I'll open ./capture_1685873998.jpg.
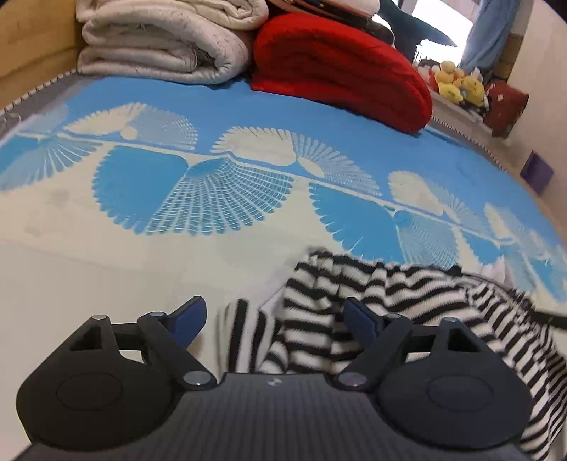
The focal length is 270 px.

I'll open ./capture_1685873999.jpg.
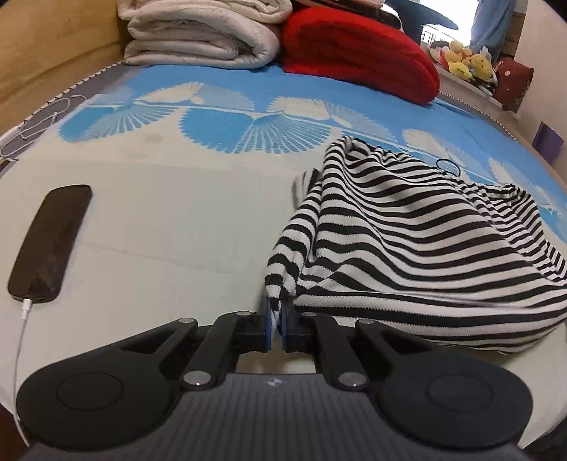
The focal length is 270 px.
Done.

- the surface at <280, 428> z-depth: 4 centimetres.
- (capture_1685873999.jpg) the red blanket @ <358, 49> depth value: 66 centimetres.
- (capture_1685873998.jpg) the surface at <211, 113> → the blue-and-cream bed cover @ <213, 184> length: 25 centimetres.
